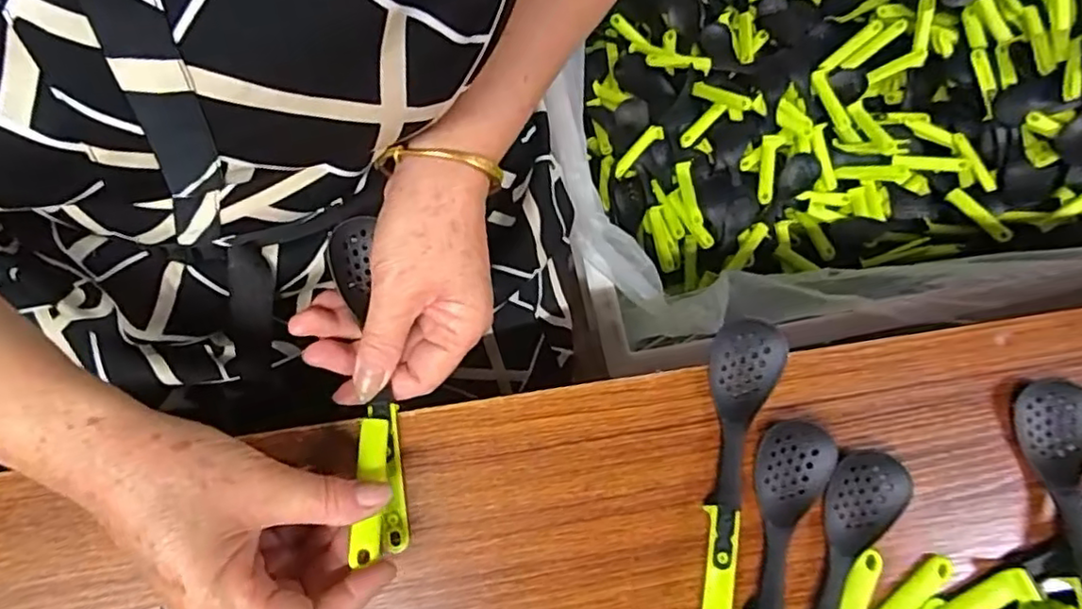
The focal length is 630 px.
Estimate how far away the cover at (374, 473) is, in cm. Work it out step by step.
Opposite edges: (374, 418), (363, 567)
Real size ~ 7.5 cm
Apparent size = sqrt((374 - 363)**2 + (567 - 418)**2) = 149 px
Depth = focal length * real size / apparent size = 630 * 7.5 / 149 = 31.7 cm
